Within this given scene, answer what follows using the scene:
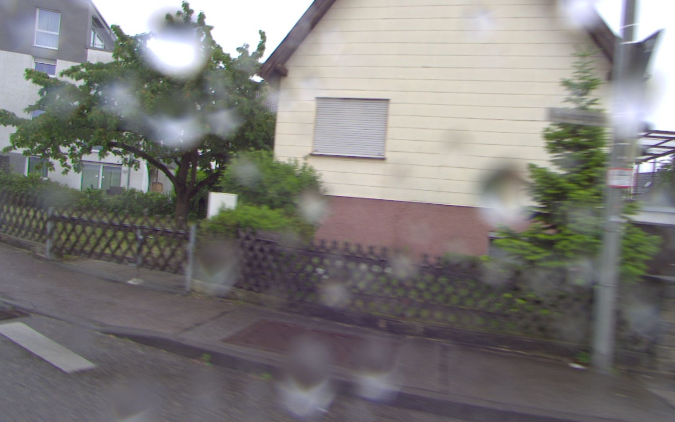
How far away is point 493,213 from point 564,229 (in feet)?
10.3

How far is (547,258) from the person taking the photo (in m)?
5.63

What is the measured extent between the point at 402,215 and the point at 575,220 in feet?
13.7

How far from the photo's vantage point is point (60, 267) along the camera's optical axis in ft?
23.3

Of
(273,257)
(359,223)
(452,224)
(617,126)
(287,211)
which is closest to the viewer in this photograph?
(617,126)

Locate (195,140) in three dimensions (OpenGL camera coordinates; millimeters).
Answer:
(-3957, 1888, -12061)

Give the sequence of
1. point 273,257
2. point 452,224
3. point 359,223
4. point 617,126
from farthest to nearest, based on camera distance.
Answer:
point 359,223 → point 452,224 → point 273,257 → point 617,126

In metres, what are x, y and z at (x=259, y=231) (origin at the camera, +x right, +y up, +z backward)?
(-1.02, -0.26, -5.67)

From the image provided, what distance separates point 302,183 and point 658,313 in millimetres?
5252

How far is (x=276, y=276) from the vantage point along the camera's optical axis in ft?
18.1

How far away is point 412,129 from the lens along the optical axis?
925 cm

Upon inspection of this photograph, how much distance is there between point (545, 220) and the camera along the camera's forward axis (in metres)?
5.96

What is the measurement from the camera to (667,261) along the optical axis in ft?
26.8

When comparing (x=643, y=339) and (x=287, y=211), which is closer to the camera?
(x=643, y=339)

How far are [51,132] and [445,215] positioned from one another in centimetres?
979

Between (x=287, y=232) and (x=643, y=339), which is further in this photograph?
(x=287, y=232)

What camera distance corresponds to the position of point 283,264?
5.48 meters

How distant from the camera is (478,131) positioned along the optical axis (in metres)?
8.90

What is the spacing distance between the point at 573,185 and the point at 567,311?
169 cm

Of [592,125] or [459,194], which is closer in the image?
[592,125]

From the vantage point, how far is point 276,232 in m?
5.79

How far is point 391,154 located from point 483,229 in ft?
8.19

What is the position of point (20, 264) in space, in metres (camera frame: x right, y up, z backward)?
(-5.03, -0.81, -6.92)
